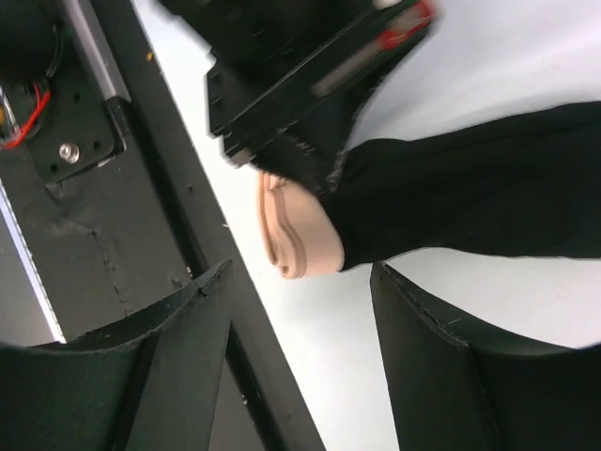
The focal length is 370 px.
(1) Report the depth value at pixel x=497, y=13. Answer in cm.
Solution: 25.5
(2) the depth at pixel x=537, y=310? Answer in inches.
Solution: 10.0
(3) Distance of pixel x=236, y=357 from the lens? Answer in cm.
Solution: 28.5
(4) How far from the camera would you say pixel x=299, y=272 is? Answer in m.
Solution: 0.230
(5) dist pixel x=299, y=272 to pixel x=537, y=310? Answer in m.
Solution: 0.174
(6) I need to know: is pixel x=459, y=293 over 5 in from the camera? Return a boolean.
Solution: true
